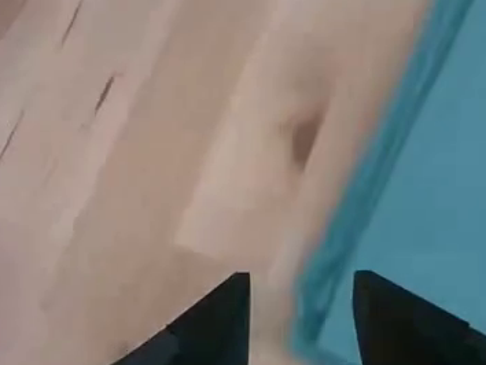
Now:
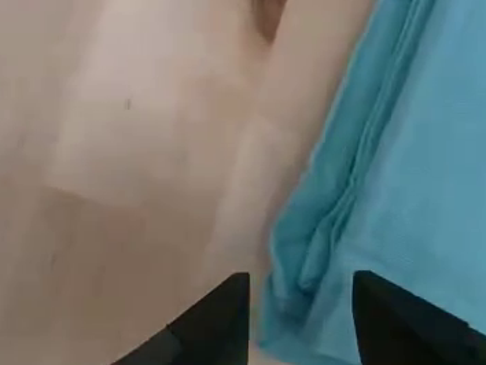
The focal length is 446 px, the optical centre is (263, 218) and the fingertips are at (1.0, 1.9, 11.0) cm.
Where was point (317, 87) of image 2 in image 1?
[332, 192]
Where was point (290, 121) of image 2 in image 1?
[314, 214]
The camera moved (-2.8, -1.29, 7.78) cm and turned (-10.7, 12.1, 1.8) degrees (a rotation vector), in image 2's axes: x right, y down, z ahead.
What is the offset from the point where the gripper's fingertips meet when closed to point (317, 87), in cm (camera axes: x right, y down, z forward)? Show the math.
In image 1: (332, 192)
Lens distortion: small
Without the rotation = (332, 192) rotated by (10.7, -12.1, -1.8) degrees = (235, 106)
Disparity in x = 235 − 317 = -82 px
Pixels from centre = 235 − 263 = -28 px
Depth = (focal length × move right − pixels from centre × move ahead) / disparity = (446 × (-2.8) − (-28) × 7.78) / (-82) = (-1248.8 − (-217.84)) / (-82) = -1030.96 / (-82) = 12.6 cm
Right of the camera = (x − centre x) × depth / focal length = (317 − 263) × 12.6 / 446 = 1.5 cm
Down from the camera = (y − centre y) × depth / focal length = (87 − 218) × 12.6 / 446 = -3.7 cm
From the fingertips = (right, down, depth) − fingertips = (1.5, -3.7, 12.6) − (1.0, 1.9, 11.0) = (0.5, -5.6, 1.6) cm
Would the fingertips close on that exact spot? no
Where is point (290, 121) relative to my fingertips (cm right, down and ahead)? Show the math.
In image 1: (314, 214)
Lens distortion: small
Without the rotation = (314, 214) rotated by (10.7, -12.1, -1.8) degrees = (218, 129)
Disparity in x = 218 − 290 = -72 px
Pixels from centre = 218 − 263 = -45 px
Depth = (focal length × move right − pixels from centre × move ahead) / disparity = (446 × (-2.8) − (-45) × 7.78) / (-72) = (-1248.8 − (-350.1)) / (-72) = -898.7 / (-72) = 12.5 cm
Right of the camera = (x − centre x) × depth / focal length = (290 − 263) × 12.5 / 446 = 0.8 cm
Down from the camera = (y − centre y) × depth / focal length = (121 − 218) × 12.5 / 446 = -2.7 cm
From the fingertips = (right, down, depth) − fingertips = (0.8, -2.7, 12.5) − (1.0, 1.9, 11.0) = (-0.2, -4.6, 1.5) cm
Would the fingertips close on that exact spot? no
